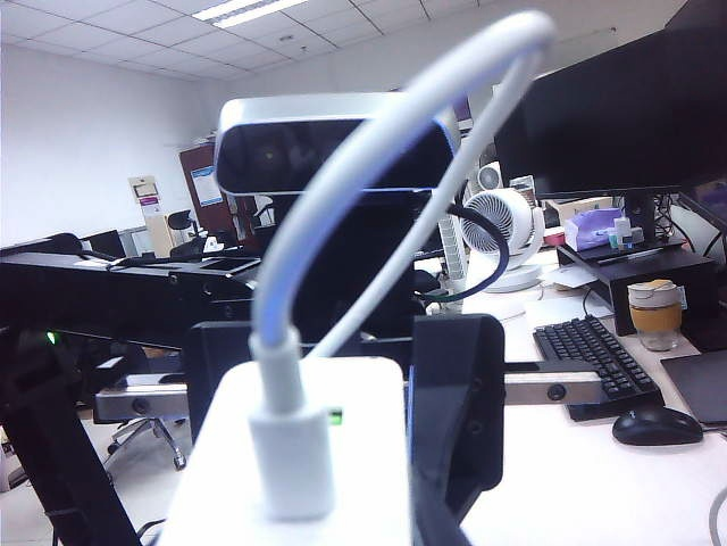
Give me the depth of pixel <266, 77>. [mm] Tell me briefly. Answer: From the viewpoint of this photo, pixel <266, 77> is 6821 millimetres away.
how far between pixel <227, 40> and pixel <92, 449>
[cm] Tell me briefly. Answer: The 3D distance between pixel <227, 40> and pixel <92, 449> comes to 588.0 centimetres.
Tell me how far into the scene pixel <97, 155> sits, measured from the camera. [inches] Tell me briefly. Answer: Pixel <97, 155> sits 199.9 inches from the camera.
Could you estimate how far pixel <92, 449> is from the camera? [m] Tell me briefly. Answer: The distance between the lens and pixel <92, 449> is 0.438 metres.
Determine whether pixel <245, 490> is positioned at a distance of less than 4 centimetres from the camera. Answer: No
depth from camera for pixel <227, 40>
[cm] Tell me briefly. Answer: From the lens, pixel <227, 40> is about 554.6 centimetres away.
